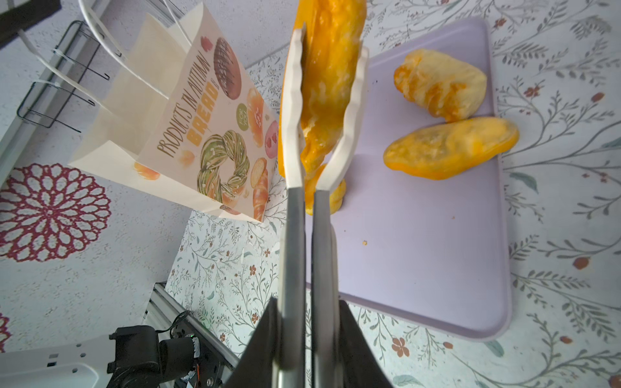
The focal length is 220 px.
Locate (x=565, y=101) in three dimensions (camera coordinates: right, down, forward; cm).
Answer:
(26.4, -8.4, 22.3)

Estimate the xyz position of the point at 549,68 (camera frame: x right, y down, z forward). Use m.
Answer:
(0.266, -0.124, 0.239)

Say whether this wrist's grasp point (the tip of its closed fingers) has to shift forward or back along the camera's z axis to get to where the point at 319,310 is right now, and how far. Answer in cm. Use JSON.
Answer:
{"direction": "back", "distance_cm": 2.4}

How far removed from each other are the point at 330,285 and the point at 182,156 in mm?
250

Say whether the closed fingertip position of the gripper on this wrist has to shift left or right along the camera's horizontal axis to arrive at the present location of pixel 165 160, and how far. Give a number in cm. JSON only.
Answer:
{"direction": "left", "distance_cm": 15.6}

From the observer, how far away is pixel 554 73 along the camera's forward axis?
0.235 meters

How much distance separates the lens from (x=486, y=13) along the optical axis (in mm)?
303

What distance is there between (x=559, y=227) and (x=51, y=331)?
920mm

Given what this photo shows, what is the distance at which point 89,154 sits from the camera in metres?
0.217

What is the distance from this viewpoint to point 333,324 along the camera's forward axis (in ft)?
0.224

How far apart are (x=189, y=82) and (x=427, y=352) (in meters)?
0.380

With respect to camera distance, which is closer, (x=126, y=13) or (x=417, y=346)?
(x=417, y=346)

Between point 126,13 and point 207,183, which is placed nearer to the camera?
point 207,183

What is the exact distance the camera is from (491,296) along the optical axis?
0.208m

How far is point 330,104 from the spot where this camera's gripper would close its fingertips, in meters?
0.094

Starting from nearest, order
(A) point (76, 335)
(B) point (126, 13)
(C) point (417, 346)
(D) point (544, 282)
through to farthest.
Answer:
(D) point (544, 282) → (C) point (417, 346) → (A) point (76, 335) → (B) point (126, 13)

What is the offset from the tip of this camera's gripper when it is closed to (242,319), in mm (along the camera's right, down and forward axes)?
(-119, 175, 302)

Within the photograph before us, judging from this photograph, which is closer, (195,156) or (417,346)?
(417,346)

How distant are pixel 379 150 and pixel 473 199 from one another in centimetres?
13.5

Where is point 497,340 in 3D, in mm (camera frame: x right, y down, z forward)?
(173, 131, 198)

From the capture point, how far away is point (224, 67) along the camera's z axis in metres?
0.301

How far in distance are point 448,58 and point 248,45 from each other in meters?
0.664

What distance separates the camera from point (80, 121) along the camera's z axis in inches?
20.79

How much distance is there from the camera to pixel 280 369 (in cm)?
6.1

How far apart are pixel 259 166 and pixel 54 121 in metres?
0.471

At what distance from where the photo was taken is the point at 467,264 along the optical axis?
22.6 cm

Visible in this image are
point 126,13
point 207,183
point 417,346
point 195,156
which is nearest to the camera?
point 417,346
